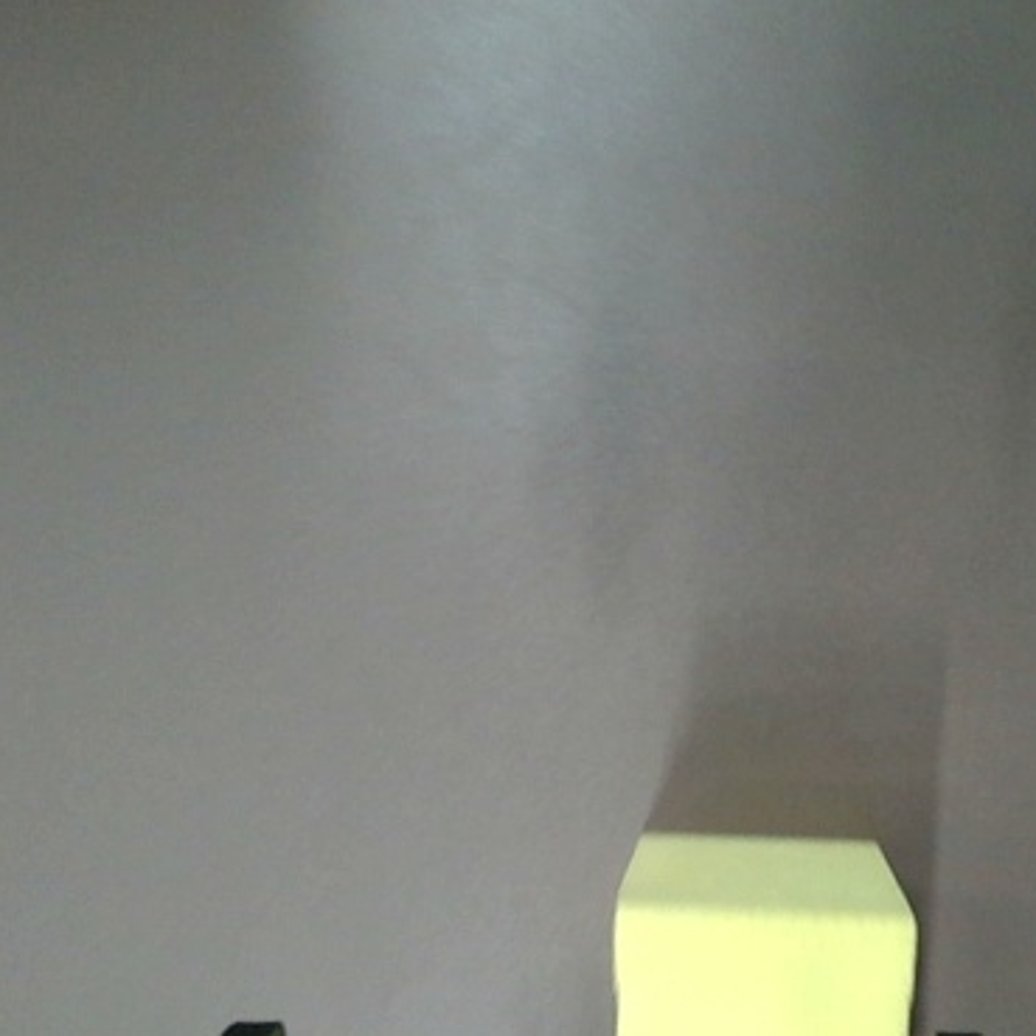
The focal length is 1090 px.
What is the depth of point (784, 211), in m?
0.255
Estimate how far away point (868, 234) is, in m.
0.255
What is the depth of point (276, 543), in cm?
26.7
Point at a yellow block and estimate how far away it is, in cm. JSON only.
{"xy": [762, 947], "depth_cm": 20.8}
